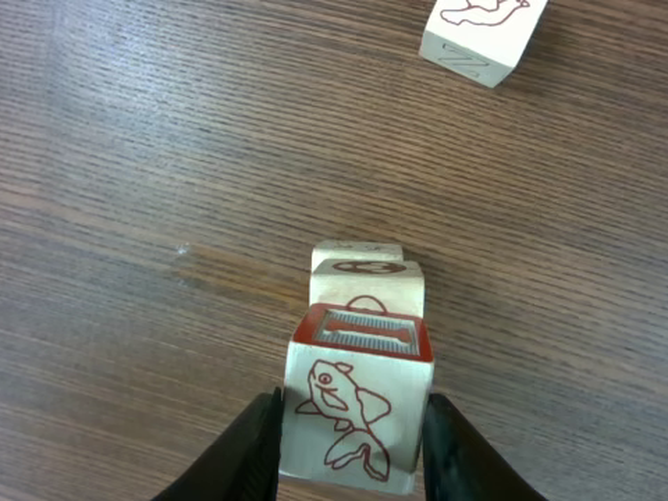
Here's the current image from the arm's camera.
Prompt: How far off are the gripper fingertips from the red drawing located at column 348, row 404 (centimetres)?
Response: 0.6 centimetres

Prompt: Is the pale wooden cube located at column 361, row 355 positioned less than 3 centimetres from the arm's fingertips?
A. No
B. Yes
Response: B. Yes

